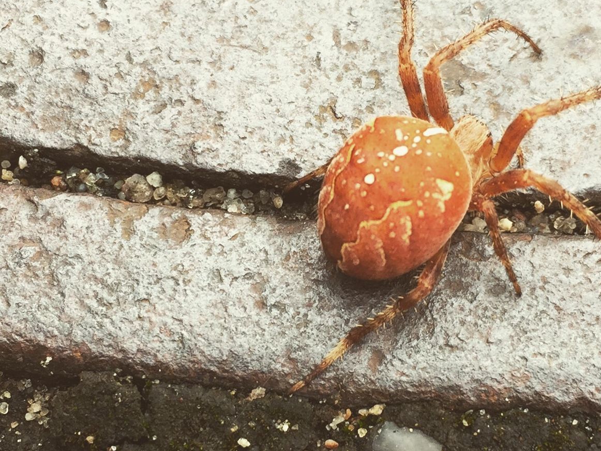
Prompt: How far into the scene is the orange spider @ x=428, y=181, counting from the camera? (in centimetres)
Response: Approximately 8.5 cm

